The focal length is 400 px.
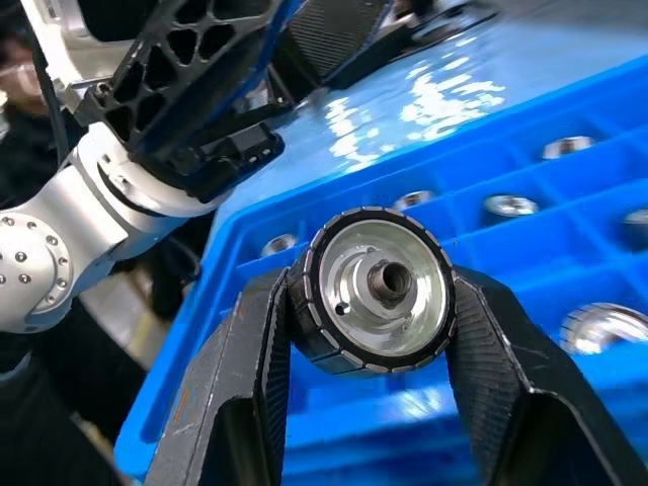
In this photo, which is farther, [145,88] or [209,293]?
[209,293]

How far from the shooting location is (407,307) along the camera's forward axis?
8.6 cm

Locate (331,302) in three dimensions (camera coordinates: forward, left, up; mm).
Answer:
(84, -3, -12)

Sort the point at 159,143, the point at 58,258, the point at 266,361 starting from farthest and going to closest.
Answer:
the point at 58,258
the point at 159,143
the point at 266,361

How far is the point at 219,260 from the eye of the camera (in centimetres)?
27.1

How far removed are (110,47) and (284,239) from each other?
18.4 centimetres

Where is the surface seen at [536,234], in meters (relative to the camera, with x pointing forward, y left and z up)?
(0.206, -0.113, 0.007)

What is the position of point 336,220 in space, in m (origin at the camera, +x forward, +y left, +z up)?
(0.091, -0.004, 0.006)

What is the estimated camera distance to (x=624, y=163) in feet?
0.706

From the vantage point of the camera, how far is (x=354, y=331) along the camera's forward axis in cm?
8.3

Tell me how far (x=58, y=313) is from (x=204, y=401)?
18.3cm

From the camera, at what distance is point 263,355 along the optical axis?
0.068 m

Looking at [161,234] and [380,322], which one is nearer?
[380,322]

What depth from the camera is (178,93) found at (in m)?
0.086

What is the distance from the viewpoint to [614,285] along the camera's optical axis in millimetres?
173

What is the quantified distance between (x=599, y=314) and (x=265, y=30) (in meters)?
0.175

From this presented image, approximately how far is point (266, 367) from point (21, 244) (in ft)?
0.564

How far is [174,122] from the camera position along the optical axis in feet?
0.317

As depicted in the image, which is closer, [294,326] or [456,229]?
[294,326]

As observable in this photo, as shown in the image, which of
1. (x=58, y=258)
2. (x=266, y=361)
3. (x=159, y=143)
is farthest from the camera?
(x=58, y=258)

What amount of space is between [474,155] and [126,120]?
220 mm

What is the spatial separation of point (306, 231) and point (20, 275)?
0.168 meters

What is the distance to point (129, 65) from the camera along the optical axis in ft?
0.314
